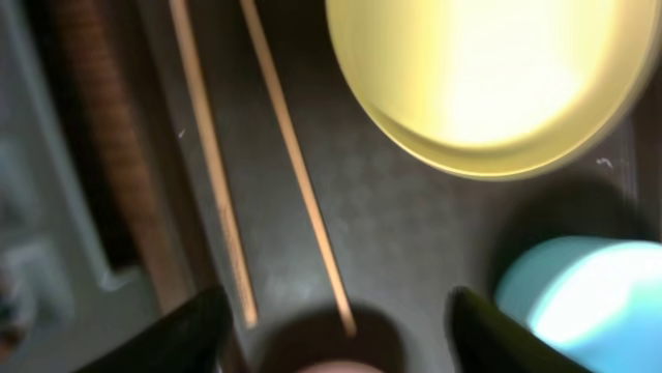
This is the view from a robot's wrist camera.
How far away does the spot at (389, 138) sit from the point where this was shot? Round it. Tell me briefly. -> The spot at (389, 138) appears at a camera distance of 19cm.
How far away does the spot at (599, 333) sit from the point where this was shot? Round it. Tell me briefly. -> The spot at (599, 333) appears at a camera distance of 22cm.
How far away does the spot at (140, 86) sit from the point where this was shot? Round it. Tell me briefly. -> The spot at (140, 86) appears at a camera distance of 17cm.
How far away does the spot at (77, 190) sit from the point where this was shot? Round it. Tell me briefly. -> The spot at (77, 190) appears at a camera distance of 16cm.
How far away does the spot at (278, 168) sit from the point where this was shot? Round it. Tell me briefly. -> The spot at (278, 168) appears at a camera distance of 19cm.
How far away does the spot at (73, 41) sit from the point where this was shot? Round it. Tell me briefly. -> The spot at (73, 41) appears at a camera distance of 16cm.
